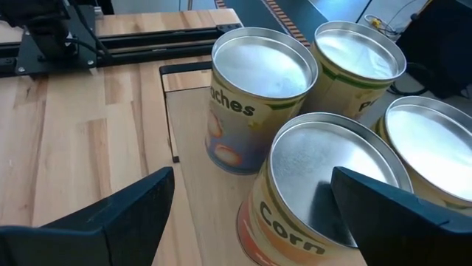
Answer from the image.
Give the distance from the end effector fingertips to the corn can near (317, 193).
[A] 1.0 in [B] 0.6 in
[A]
